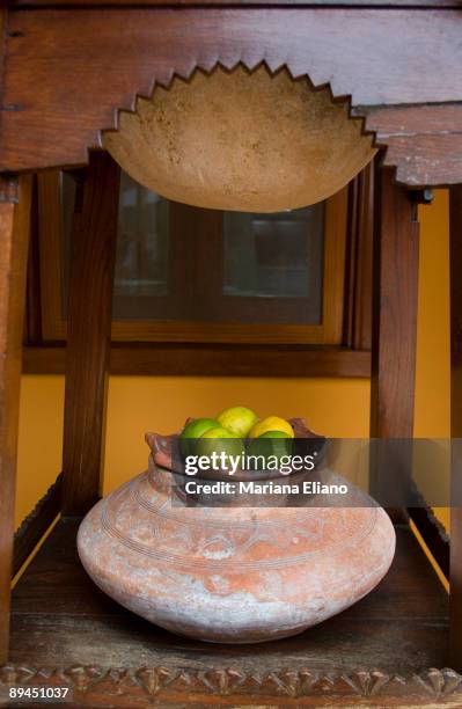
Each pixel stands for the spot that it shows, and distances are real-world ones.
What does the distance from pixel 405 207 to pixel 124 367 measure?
0.81 metres

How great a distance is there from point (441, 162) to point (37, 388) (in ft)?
4.28

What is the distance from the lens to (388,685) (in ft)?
2.60

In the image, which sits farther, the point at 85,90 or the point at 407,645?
the point at 407,645

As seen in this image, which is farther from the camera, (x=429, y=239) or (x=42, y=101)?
(x=429, y=239)

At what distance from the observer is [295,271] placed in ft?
5.88

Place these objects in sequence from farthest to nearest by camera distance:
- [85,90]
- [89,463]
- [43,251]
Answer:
[43,251] > [89,463] > [85,90]

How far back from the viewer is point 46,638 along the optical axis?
895mm

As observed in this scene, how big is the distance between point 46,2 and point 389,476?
1.00 meters

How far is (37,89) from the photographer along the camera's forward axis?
70 centimetres

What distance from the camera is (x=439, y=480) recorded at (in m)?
1.49

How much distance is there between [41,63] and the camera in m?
0.70

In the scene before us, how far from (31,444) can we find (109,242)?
78cm

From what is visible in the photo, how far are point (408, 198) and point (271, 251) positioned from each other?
0.57m

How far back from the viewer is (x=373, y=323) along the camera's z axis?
131 cm

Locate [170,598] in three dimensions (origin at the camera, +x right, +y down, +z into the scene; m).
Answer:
(-0.07, 0.29, 0.82)

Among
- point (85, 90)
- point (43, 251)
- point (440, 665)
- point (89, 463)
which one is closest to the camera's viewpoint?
point (85, 90)

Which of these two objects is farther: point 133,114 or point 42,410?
point 42,410

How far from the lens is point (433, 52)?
698mm

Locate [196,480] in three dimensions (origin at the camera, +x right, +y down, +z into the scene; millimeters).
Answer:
(-45, 162, 902)

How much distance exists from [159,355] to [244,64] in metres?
1.10

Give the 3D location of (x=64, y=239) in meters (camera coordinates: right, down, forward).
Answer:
(-0.42, -0.29, 1.77)

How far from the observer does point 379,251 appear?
1.26 meters
